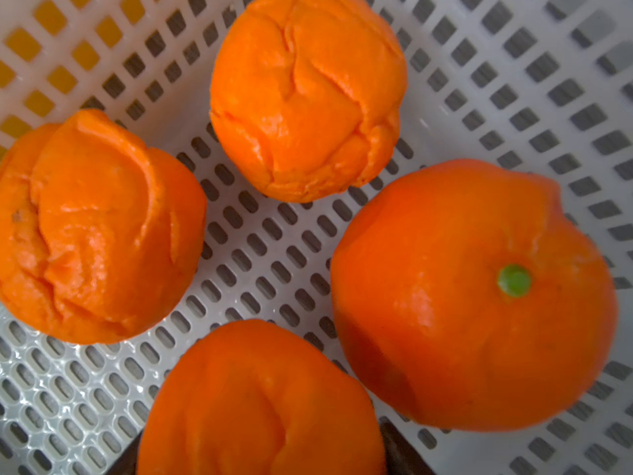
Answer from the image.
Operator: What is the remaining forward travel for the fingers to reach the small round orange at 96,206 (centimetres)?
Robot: Approx. 2.4 centimetres
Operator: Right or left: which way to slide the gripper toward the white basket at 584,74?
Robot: Right
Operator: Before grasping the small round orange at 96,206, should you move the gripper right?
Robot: No
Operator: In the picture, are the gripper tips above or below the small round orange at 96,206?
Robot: Below
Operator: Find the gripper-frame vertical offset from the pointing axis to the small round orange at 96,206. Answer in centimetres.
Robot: 5.7 centimetres up
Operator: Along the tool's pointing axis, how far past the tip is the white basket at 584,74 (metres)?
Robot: Approx. 0.048 metres
